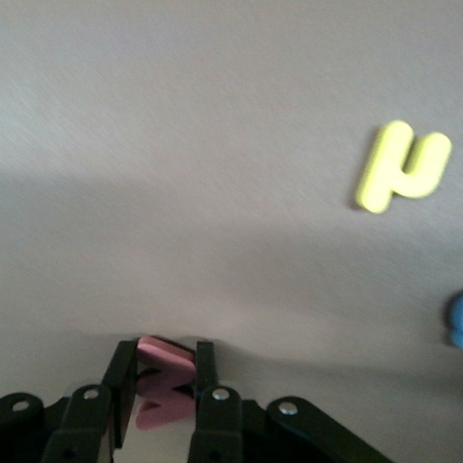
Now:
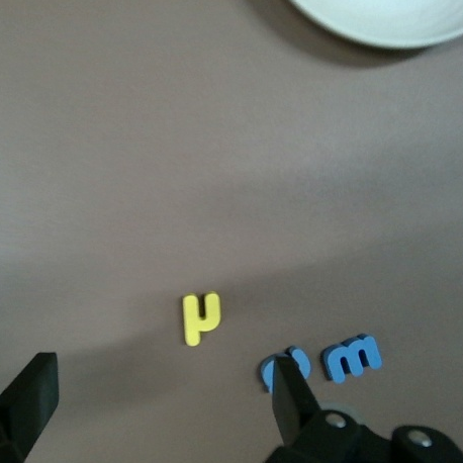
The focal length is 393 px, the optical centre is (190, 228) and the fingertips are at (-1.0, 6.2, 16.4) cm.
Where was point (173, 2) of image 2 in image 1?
out of view
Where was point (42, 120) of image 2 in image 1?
out of view
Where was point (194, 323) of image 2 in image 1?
[389, 175]
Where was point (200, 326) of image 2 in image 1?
[398, 183]
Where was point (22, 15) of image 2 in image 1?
out of view
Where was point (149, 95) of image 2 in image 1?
out of view
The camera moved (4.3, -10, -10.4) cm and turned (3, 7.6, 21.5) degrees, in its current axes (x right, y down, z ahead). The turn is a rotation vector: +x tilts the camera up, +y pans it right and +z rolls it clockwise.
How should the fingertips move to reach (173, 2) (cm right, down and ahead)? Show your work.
In image 1: out of view, so can't triangulate
Depth ≈ 25.6 cm
Right of the camera ≈ -1.1 cm
Down from the camera ≈ -14.9 cm
Offset = (right, down, depth) − fingertips = (-1.1, -14.9, 25.6) − (-1.0, 6.2, 16.4) = (-0.1, -21.1, 9.2) cm
Between the fingers? no
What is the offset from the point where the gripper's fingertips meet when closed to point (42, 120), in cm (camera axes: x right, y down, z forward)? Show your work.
In image 1: out of view, so can't triangulate
Depth ≈ 25.2 cm
Right of the camera = (x − centre x) × depth / focal length = (42 − 190) × 25.2 / 393 = -9.5 cm
Down from the camera = (y − centre y) × depth / focal length = (120 − 228) × 25.2 / 393 = -6.9 cm
Offset = (right, down, depth) − fingertips = (-9.5, -6.9, 25.2) − (-1.0, 6.2, 16.4) = (-8.5, -13.1, 8.8) cm
Between the fingers? no
